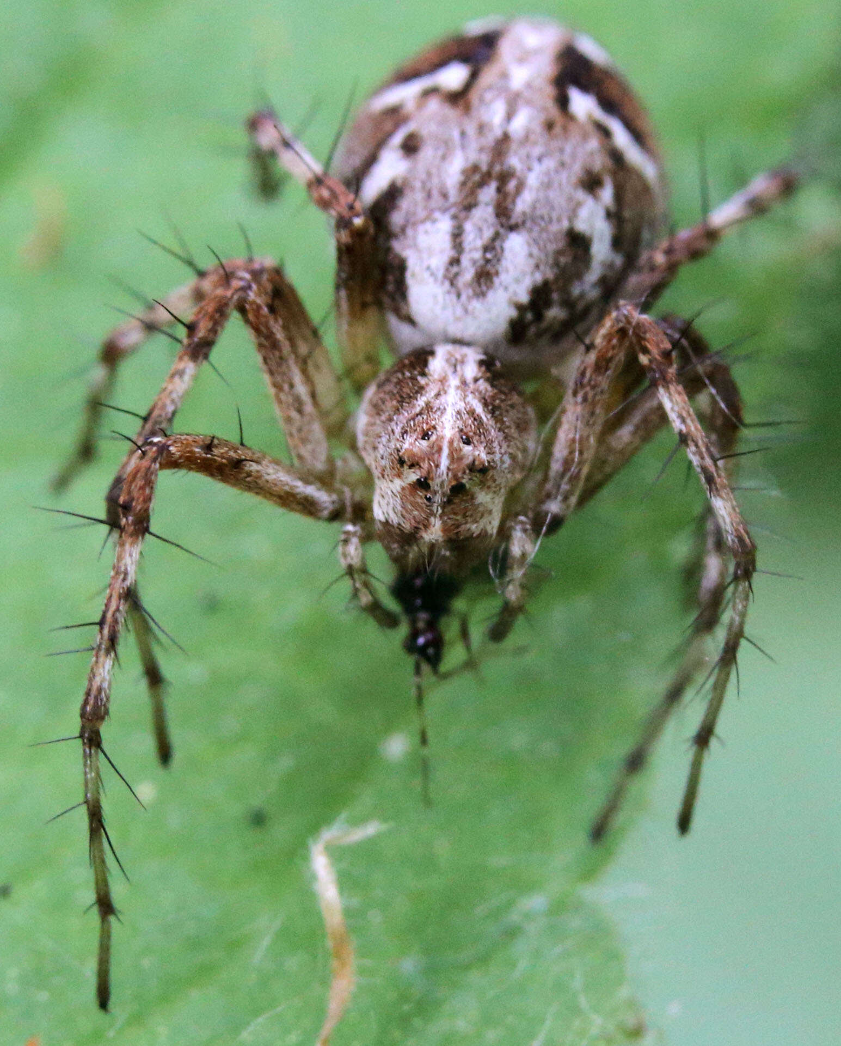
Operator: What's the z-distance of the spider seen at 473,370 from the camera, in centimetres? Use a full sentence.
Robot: The distance between the lens and the spider seen at 473,370 is 2.2 centimeters.
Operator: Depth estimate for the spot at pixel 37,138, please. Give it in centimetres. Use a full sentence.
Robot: Looking through the camera, the spot at pixel 37,138 is about 2.6 centimeters away.
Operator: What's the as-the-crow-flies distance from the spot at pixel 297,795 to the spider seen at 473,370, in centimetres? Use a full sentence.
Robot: The actual distance between the spot at pixel 297,795 and the spider seen at 473,370 is close to 0.6 centimeters.
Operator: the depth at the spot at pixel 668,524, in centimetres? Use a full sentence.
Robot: Seen from the camera, the spot at pixel 668,524 lies at a depth of 2.4 centimeters.
